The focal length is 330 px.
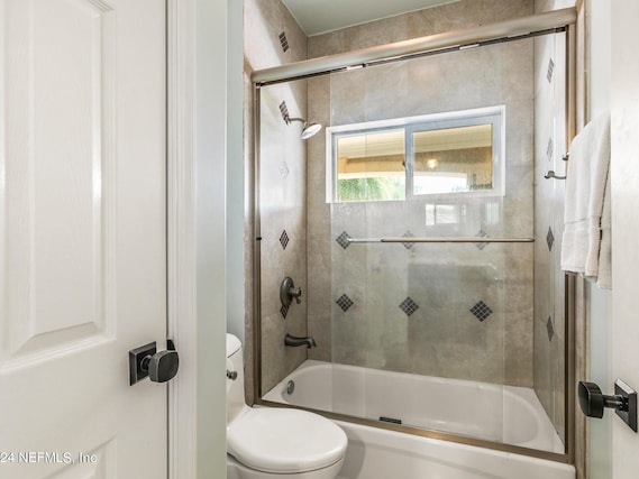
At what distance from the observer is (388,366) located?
2.00m

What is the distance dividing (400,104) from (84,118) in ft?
5.72

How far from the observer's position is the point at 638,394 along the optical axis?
0.46m

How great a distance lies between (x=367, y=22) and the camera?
2.20 meters

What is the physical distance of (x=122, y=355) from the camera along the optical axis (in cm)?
61

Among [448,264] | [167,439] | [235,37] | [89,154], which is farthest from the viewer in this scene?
[448,264]

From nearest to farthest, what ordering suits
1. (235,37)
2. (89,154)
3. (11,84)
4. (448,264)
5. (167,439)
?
(11,84)
(89,154)
(167,439)
(235,37)
(448,264)

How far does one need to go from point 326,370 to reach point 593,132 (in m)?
1.81

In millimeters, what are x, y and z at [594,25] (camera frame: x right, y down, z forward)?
(958, -745, 1104)

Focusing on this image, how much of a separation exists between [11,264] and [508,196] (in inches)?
77.4

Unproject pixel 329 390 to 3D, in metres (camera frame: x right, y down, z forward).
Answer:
(0.07, 0.94, 2.05)

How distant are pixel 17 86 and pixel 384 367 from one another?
6.56ft

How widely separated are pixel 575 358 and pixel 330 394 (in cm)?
131

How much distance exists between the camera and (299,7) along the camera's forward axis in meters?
2.07

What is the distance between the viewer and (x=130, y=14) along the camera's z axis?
0.62 metres

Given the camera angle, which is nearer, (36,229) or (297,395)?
(36,229)

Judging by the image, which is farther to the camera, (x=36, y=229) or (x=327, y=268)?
(x=327, y=268)

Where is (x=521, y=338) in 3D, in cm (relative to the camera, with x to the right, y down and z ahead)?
(116, 56, 183)

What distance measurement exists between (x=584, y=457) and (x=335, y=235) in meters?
1.51

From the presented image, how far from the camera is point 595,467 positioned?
110 centimetres

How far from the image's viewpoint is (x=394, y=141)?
77.4 inches

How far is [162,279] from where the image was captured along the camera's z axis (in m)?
0.69

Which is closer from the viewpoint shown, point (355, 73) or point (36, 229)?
point (36, 229)
